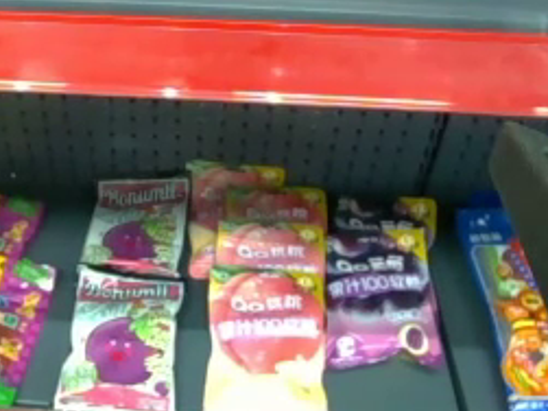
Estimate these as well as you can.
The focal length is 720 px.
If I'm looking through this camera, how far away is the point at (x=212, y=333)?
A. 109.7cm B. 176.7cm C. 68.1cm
C.

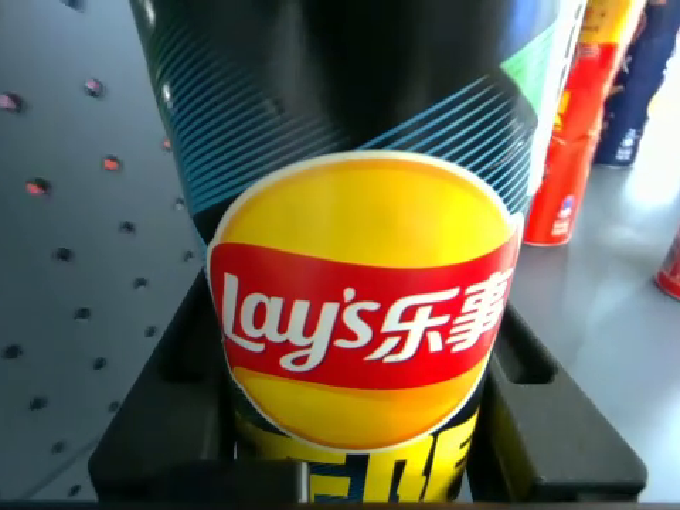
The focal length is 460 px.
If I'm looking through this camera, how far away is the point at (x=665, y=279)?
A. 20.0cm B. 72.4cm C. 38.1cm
C.

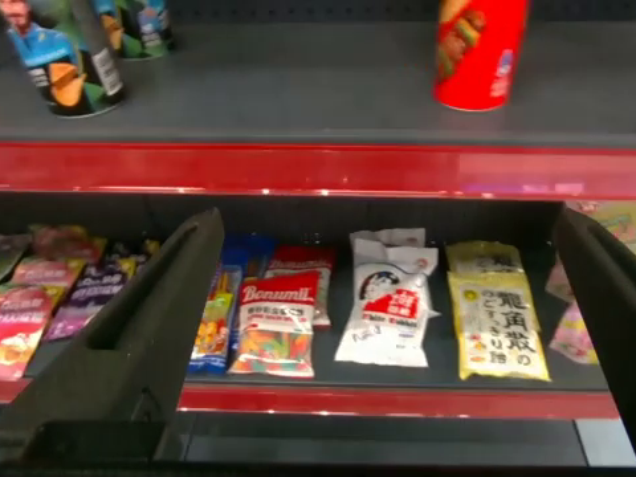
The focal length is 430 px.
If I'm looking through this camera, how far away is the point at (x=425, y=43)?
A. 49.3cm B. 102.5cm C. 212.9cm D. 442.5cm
A.

